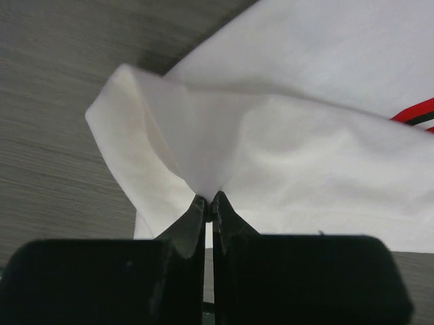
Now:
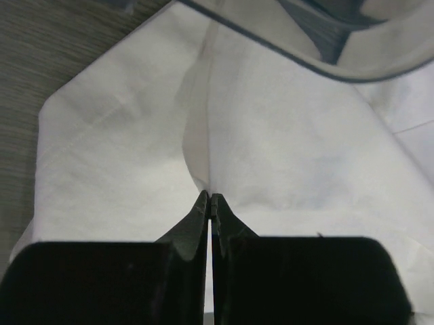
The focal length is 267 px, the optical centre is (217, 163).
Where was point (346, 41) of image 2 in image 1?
out of view
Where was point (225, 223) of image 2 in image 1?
on the gripper
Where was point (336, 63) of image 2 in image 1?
out of view
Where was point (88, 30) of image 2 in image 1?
out of view
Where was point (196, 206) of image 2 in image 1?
on the gripper
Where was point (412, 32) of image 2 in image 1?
out of view
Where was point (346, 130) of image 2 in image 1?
out of view
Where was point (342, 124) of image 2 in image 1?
out of view
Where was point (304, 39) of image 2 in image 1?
out of view
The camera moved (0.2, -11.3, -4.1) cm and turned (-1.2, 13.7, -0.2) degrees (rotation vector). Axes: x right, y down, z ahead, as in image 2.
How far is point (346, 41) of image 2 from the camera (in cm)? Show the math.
Match in image 1: out of view, so can't triangulate
Estimated depth ≈ 16.5 cm
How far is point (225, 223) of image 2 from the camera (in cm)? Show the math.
Match in image 1: it moves with the camera, so can't triangulate
Estimated depth ≈ 9.6 cm
